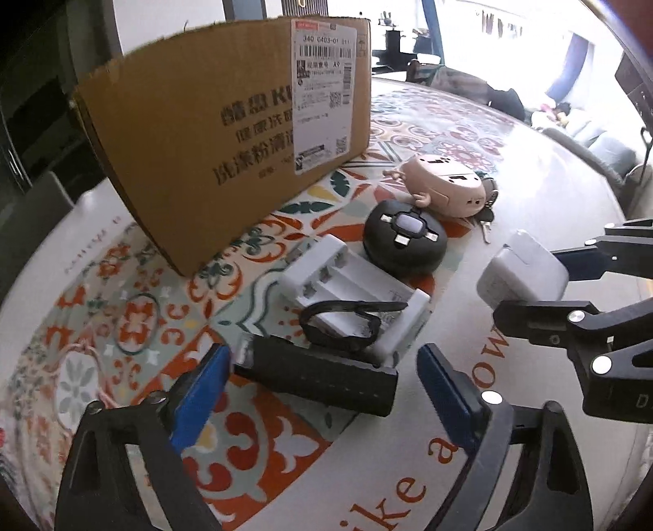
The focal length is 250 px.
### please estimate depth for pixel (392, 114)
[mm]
Around 342 mm.

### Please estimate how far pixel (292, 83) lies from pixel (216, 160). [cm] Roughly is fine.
Around 7 cm.

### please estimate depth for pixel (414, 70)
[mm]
Around 562 mm.

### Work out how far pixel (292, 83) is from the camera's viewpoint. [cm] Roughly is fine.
Around 13 cm.

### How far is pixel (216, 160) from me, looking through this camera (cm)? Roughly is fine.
Around 13 cm.

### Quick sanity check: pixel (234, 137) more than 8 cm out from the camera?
Yes.

